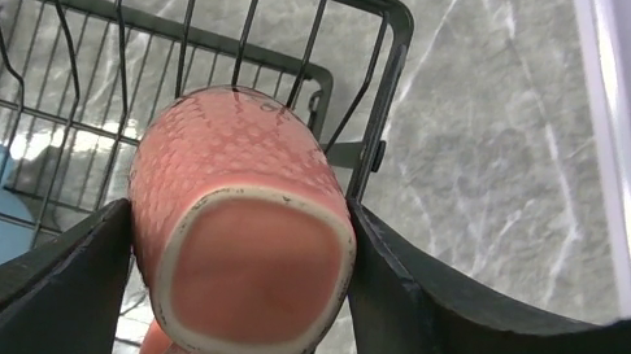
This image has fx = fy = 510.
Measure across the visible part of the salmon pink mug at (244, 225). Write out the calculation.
Real span: about 5.2 cm
Edge pixels: (137, 254), (344, 199)
Span in pixels = sqrt((344 - 137)^2 + (254 - 199)^2) = 214 px
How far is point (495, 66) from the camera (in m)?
0.431
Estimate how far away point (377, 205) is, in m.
0.428
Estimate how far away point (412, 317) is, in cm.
8.1
